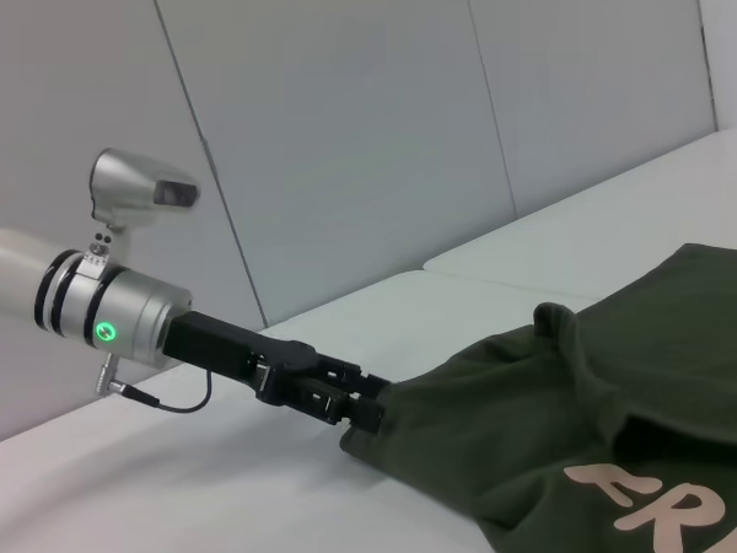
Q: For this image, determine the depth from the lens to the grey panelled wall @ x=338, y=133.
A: Approximately 35.5 inches
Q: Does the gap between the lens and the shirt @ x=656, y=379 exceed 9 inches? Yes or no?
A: Yes
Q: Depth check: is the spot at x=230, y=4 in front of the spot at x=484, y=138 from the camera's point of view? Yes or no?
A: Yes
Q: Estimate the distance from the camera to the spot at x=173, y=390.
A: Approximately 30.2 inches
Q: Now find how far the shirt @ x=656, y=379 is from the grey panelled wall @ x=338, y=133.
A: Approximately 20.6 inches
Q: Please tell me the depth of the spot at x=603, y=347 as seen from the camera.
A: Approximately 22.1 inches
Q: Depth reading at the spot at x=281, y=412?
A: Approximately 25.1 inches
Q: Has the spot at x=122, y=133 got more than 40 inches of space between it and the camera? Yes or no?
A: No
